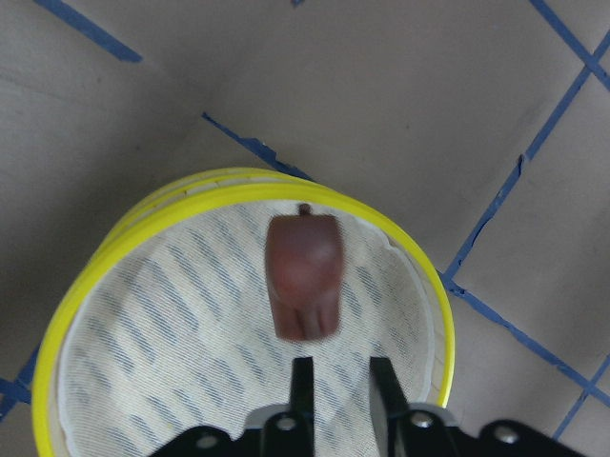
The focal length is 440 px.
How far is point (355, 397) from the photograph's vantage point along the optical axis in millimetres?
283

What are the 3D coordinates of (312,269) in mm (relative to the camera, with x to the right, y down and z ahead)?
(2, 21, 233)

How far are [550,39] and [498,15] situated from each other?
0.056 m

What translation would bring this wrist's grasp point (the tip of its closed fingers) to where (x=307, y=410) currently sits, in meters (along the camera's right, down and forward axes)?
(-0.012, -0.007, -0.037)

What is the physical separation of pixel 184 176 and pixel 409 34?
0.201 m

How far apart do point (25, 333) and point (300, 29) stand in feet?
0.940

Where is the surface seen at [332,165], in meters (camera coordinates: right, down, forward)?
(0.019, -0.050, 0.341)

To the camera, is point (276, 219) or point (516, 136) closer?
point (276, 219)

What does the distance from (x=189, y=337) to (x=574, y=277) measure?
37.7cm

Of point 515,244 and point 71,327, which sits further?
point 515,244

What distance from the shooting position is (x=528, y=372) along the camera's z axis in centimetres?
44.0

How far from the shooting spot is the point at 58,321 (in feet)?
0.668

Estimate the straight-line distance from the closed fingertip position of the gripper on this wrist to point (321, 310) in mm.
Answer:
93

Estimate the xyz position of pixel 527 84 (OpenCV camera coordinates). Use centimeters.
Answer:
(18.8, -12.5, 37.6)

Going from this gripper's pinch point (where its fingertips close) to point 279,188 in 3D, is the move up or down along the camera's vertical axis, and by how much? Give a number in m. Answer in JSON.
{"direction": "up", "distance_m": 0.078}

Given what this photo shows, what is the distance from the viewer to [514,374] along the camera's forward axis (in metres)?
0.435

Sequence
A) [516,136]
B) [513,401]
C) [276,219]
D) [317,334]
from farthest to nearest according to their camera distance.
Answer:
1. [513,401]
2. [516,136]
3. [317,334]
4. [276,219]

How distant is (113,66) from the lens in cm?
28.7

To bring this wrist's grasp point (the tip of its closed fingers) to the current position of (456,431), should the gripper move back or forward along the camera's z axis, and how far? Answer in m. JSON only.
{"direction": "back", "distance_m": 0.044}

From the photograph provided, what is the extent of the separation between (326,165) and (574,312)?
0.995 feet

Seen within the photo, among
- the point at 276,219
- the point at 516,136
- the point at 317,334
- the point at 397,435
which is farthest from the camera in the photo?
the point at 516,136

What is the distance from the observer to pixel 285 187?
8.54 inches

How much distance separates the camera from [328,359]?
10.83 inches

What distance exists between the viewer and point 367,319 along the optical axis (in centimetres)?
27.6

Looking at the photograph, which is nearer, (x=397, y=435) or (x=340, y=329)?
(x=397, y=435)

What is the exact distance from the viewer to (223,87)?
1.012ft

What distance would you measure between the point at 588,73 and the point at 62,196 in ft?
1.446
